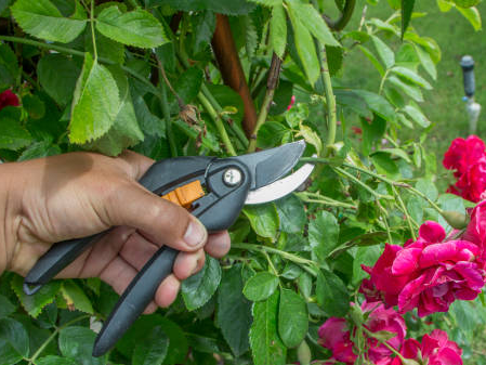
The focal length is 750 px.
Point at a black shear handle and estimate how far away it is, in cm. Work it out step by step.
Pixel: (165, 257)
Endpoints: (93, 354), (245, 170)
Apparent size = √((245 − 93)² + (354 − 170)²) = 239 px
Real size ≈ 14.8 cm
Distance from the camera = focal length × real size ÷ apparent size = 750 × 14.8 ÷ 239 = 46.4 cm
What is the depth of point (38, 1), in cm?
36.9
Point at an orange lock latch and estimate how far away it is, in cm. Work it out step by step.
Pixel: (185, 194)
Endpoints: (162, 197), (202, 188)
Apparent size = √((202 − 162)² + (197 − 188)²) = 41 px
Real size ≈ 2.6 cm
Distance from the camera = focal length × real size ÷ apparent size = 750 × 2.6 ÷ 41 = 47.6 cm
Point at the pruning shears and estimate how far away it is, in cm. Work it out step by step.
Pixel: (201, 199)
Endpoints: (26, 292), (303, 141)
Apparent size = √((303 − 26)² + (292 − 141)²) = 315 px
Real size ≈ 20.1 cm
Distance from the camera = focal length × real size ÷ apparent size = 750 × 20.1 ÷ 315 = 47.9 cm
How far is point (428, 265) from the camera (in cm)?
43.8
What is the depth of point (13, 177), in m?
0.433
